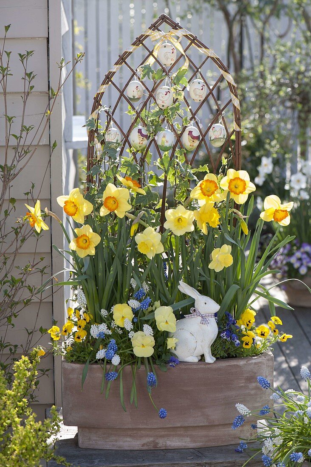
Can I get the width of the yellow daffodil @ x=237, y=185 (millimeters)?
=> Roughly 78 mm
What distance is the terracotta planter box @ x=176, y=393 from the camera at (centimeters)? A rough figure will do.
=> Roughly 181 cm
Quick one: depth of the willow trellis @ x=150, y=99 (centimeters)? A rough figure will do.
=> Roughly 201 cm
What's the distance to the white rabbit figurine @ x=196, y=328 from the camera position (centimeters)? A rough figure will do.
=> Roughly 180 cm
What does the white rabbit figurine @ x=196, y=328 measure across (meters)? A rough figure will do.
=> Roughly 0.09 m
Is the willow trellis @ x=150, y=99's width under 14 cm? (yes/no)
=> No
